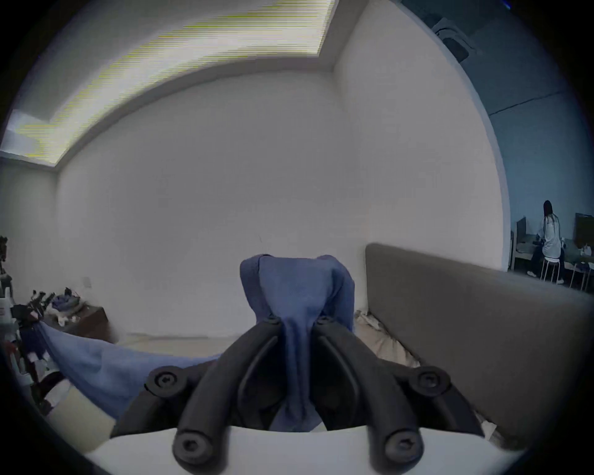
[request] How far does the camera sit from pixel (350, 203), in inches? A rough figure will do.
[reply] about 42 inches
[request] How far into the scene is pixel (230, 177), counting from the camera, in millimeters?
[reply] about 950 millimeters
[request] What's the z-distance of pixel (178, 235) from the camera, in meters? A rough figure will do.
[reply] about 0.93 meters
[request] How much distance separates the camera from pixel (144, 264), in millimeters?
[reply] about 902 millimeters
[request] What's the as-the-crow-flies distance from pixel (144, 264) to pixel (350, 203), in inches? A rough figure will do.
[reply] about 57 inches
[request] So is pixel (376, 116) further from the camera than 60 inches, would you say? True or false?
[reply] false
